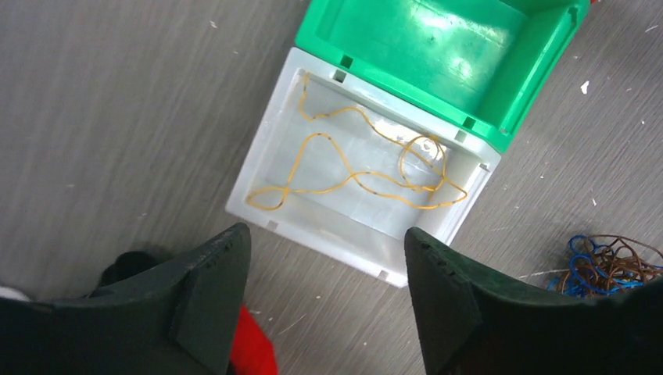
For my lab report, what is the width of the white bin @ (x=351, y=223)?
11.9 cm or so.
